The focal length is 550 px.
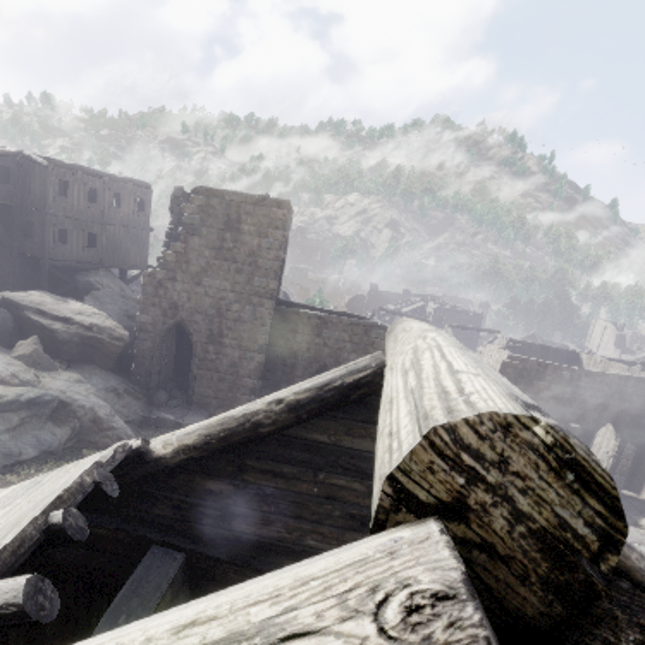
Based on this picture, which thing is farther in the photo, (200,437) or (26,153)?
(26,153)

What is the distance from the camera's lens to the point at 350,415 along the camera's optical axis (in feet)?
18.6

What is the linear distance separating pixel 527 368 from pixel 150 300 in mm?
22161

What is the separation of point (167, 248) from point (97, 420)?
1120 centimetres

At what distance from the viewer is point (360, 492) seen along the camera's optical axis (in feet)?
18.7

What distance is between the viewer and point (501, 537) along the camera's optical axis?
1.01 m

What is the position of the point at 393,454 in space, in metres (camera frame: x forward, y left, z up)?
(1.12, -0.14, -0.27)

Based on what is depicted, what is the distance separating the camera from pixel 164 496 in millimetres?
5768

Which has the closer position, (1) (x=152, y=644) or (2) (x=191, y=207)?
(1) (x=152, y=644)

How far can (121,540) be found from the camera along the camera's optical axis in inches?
224

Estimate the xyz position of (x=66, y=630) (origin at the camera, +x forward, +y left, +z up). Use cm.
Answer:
(620, 326, -392)

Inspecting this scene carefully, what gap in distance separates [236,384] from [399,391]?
24.1m

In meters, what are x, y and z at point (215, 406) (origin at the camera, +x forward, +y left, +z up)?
(25.33, 5.06, -4.05)

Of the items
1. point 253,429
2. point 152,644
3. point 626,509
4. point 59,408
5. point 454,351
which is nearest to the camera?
point 152,644

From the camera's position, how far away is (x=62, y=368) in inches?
855

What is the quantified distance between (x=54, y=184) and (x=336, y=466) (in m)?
32.6

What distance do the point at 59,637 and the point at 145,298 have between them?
64.5 ft

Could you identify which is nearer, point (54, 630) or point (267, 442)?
point (267, 442)

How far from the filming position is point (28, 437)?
16.4 metres

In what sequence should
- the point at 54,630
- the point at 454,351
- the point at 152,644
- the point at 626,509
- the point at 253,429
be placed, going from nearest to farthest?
1. the point at 152,644
2. the point at 454,351
3. the point at 253,429
4. the point at 54,630
5. the point at 626,509

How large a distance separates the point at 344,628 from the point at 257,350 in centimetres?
2446

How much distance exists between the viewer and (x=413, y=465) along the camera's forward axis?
1.02 m

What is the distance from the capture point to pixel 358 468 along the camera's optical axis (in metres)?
5.70
